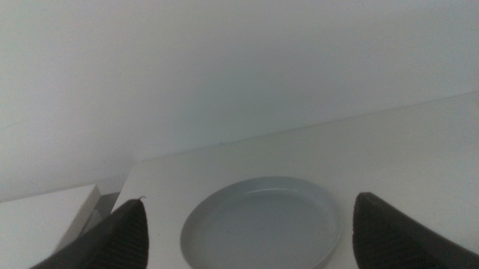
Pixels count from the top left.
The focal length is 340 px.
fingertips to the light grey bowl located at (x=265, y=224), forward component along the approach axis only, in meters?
Around 0.25m to go.

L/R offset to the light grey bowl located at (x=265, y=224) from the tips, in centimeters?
Around 3cm right.

